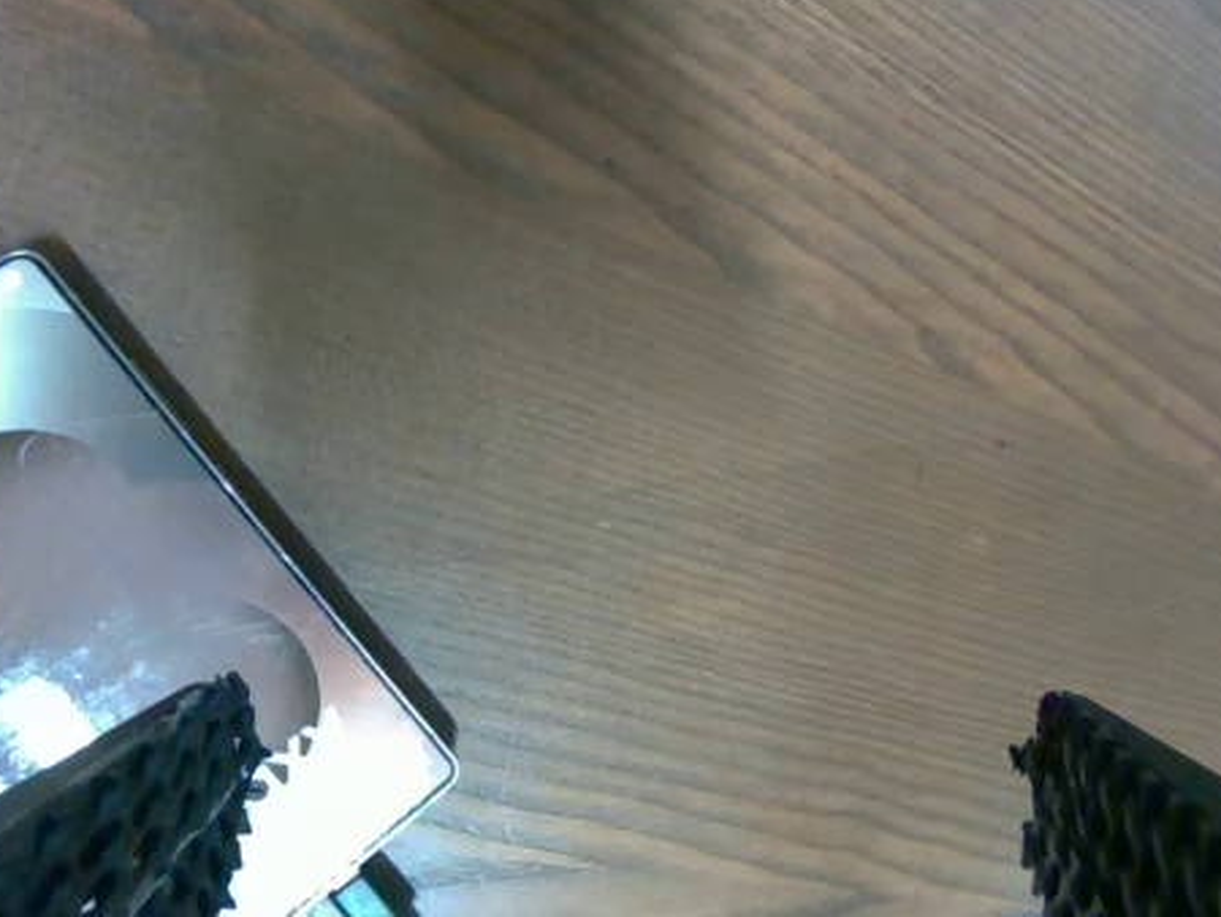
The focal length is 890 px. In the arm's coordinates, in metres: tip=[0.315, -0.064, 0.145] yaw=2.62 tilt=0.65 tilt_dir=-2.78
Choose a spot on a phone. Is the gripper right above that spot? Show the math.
Phone: at (52, 562)
Where the gripper would land: (404, 569)
Gap right in the picture ≈ -0.079 m
Gap up in the picture ≈ 0.004 m
Picture right, in the arm's axes = (cos(yaw), sin(yaw)) = (cos(2.62), sin(2.62)) = (-0.867, 0.498)
Picture up, in the arm's axes = (-sin(yaw), cos(yaw)) = (-0.498, -0.867)
Move = gap right × picture right + gap up × picture up = -0.079 × (-0.867, 0.498) + 0.004 × (-0.498, -0.867) = (0.067, -0.043) m
Target = tip + move = (0.315, -0.064) + (0.067, -0.043) = (0.382, -0.107) m
Length of the move = √(0.067² + (-0.043)²) = 0.080 m
Lined up (within 0.02 m)? 0.080 ≥ 0.02, so no
